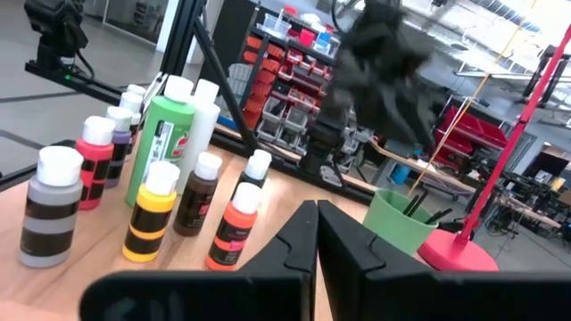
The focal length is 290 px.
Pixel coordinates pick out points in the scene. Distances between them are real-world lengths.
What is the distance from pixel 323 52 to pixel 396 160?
96.4 centimetres

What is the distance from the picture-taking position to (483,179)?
2.474 m

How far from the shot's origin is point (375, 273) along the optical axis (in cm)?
5.7

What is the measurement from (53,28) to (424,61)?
67.5 cm

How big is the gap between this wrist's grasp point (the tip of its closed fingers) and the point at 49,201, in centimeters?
21.6

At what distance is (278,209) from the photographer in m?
0.492

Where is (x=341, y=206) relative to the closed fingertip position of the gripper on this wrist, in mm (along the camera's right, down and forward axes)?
(105, 75, 506)

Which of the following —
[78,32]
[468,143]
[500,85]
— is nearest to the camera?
[78,32]

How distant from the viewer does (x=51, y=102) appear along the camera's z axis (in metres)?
2.351

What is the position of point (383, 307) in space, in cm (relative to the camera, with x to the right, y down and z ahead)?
(1.6, 2.5, 4.9)

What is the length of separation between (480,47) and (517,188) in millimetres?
2212

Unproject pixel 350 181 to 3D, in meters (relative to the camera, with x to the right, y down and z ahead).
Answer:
(0.161, 0.048, 0.735)

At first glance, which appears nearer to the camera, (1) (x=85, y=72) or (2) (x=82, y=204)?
(2) (x=82, y=204)

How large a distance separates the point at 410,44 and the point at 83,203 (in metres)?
0.409

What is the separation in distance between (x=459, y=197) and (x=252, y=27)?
13.142ft

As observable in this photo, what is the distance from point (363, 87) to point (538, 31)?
16.253 feet

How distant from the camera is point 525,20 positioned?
3.688 m

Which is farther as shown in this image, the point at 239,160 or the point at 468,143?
the point at 468,143

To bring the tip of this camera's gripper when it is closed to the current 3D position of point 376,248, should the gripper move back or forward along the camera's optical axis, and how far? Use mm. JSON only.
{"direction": "back", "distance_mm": 42}

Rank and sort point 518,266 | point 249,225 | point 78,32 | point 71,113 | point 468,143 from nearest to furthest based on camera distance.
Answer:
1. point 249,225
2. point 78,32
3. point 71,113
4. point 518,266
5. point 468,143

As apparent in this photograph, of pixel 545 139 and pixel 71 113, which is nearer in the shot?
pixel 71 113

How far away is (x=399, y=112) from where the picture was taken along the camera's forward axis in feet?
1.093

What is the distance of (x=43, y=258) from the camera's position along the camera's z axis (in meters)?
0.231

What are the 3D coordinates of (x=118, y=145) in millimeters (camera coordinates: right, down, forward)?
(-199, -20, 341)

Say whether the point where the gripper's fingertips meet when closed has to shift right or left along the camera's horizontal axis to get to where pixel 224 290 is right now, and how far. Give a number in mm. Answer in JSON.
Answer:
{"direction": "left", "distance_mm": 18}

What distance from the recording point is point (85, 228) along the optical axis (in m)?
0.291

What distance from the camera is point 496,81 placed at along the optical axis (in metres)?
4.357
